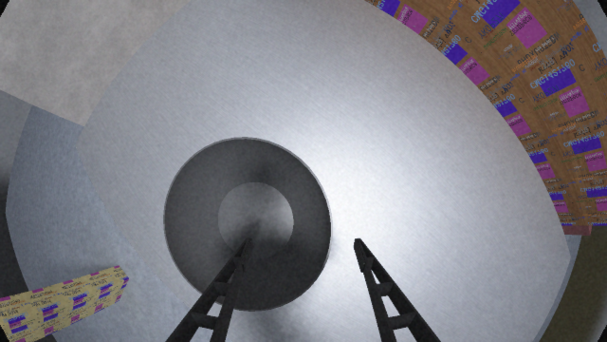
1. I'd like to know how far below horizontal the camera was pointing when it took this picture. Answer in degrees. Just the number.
83
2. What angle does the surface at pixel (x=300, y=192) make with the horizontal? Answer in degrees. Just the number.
56
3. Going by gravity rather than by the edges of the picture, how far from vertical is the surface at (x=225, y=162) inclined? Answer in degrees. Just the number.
30
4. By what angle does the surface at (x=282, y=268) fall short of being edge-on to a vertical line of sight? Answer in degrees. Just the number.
36
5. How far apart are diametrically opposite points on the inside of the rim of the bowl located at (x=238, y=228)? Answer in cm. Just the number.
15.2
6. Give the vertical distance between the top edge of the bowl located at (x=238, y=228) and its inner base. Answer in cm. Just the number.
6.1
